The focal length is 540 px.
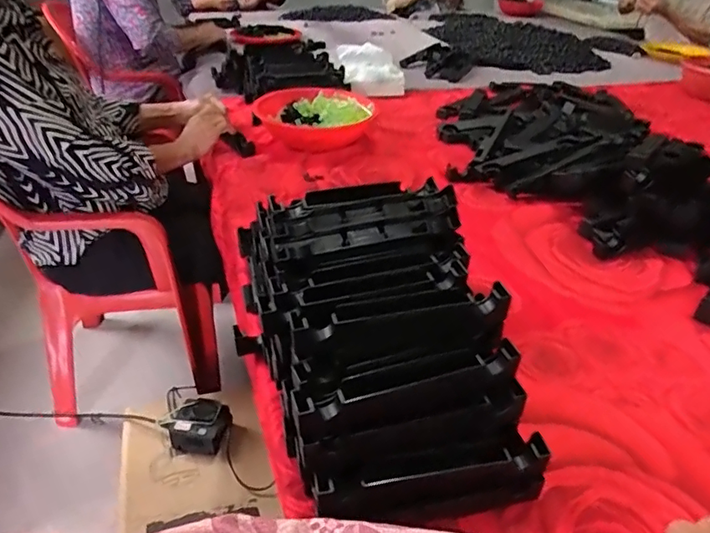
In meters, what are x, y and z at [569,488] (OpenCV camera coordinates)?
(0.196, 0.202, 0.489)

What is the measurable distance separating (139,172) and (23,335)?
0.687m

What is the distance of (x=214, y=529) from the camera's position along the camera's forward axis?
277 mm

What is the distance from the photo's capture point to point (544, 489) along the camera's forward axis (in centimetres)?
48.5

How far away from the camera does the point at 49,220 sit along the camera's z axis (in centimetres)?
84.9

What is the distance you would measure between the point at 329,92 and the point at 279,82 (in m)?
0.121

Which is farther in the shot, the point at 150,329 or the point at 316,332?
the point at 150,329

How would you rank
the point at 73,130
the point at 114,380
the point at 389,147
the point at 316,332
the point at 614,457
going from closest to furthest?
1. the point at 316,332
2. the point at 614,457
3. the point at 73,130
4. the point at 389,147
5. the point at 114,380

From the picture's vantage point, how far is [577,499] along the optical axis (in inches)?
18.91

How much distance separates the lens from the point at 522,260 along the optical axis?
2.632ft

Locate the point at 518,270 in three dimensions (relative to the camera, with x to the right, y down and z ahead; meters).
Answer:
(0.235, 0.006, 0.772)

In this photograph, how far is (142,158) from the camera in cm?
90.3

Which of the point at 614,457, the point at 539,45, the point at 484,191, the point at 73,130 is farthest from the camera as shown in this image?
the point at 539,45

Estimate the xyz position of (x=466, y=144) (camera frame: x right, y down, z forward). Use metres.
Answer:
(0.245, -0.269, 1.181)

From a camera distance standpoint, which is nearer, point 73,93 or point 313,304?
point 313,304

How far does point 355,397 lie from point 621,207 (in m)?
0.641

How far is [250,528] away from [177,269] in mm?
969

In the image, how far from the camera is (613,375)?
614 mm

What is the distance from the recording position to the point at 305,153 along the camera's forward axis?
1133 mm

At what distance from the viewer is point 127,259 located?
37.59 inches

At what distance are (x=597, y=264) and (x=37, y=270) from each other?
93.3cm

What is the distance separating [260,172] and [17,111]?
40.9 cm

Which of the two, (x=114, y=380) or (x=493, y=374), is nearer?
(x=493, y=374)
